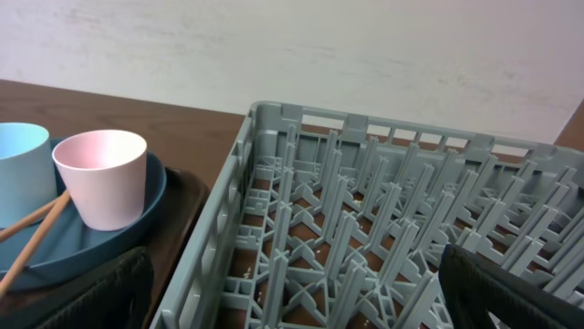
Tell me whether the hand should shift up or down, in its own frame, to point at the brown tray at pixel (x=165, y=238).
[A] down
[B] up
[A] down
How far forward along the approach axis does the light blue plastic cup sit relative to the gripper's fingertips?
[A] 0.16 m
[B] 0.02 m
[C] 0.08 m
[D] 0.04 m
[A] 0.16 m
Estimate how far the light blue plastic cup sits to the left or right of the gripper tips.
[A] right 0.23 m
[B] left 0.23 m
[B] left 0.23 m
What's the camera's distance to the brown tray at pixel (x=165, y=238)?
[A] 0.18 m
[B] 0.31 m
[B] 0.31 m
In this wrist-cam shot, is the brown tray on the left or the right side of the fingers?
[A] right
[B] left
[B] left
